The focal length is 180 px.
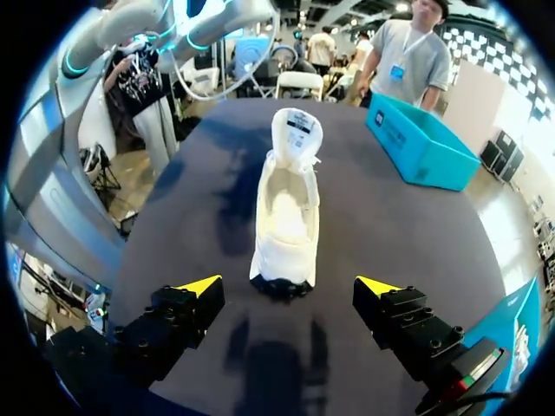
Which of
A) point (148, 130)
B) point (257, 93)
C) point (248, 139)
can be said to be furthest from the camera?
point (257, 93)

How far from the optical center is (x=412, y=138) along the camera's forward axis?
36.0cm

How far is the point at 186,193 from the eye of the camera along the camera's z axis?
342 millimetres

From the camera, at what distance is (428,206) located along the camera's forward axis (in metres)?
0.365

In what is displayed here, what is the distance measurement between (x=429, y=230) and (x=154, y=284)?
0.546 meters

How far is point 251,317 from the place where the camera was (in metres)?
0.214

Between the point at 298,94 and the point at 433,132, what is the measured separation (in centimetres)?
169.1

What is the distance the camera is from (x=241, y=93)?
238.6 cm

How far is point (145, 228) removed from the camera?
0.281m

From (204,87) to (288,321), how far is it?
4249 millimetres

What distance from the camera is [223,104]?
2.275 ft

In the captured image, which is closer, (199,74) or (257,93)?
(257,93)

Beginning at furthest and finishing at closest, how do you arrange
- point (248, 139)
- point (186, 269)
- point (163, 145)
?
point (163, 145)
point (248, 139)
point (186, 269)

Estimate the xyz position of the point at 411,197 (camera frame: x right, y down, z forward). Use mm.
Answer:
(302, -39, 379)

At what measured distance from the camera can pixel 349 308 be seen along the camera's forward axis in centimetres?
22.7

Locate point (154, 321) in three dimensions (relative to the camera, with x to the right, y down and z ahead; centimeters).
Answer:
(-5.7, 4.6, 5.1)

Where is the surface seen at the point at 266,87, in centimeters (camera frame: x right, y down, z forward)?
(-31.6, -172.5, 207.5)

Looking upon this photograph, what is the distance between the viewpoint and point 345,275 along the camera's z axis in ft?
0.852

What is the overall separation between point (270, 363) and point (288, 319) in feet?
0.227

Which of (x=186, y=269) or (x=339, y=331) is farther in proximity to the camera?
(x=186, y=269)

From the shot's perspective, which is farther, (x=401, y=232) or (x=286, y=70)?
(x=286, y=70)

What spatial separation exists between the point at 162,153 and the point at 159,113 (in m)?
0.368

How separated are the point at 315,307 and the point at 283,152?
9.12 inches
